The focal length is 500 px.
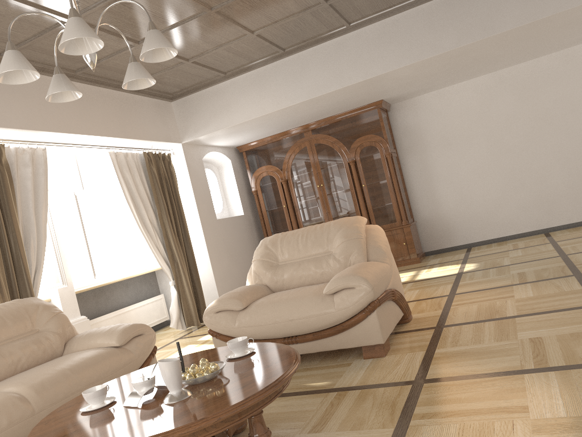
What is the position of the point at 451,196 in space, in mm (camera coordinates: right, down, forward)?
(2312, -323, 7259)

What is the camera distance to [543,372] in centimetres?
235

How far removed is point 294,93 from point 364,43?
97 cm

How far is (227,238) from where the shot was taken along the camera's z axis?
7.06 meters

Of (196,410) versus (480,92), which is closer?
(196,410)

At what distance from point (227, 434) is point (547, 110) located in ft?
20.4

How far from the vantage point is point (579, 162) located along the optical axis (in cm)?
661

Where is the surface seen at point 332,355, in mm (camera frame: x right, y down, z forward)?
(290, 947, 3493)

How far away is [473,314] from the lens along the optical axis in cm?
364

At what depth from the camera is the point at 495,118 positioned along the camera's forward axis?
6.95 m

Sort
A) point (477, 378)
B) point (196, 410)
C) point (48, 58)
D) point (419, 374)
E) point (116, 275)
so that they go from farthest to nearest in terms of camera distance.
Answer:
1. point (116, 275)
2. point (48, 58)
3. point (419, 374)
4. point (477, 378)
5. point (196, 410)

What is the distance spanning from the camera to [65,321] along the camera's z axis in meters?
3.56

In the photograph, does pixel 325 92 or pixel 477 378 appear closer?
pixel 477 378

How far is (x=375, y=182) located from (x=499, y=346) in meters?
4.42

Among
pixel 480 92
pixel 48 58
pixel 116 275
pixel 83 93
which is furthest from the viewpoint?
pixel 480 92

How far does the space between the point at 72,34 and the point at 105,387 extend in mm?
1435

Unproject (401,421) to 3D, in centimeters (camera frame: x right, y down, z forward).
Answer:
(48, 89, 221)

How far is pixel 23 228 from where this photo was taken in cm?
441

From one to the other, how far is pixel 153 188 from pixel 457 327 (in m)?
3.95

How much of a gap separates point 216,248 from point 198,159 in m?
1.23

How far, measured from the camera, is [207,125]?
6397 mm

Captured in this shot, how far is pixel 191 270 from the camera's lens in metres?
6.32

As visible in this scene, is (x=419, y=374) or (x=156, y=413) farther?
(x=419, y=374)
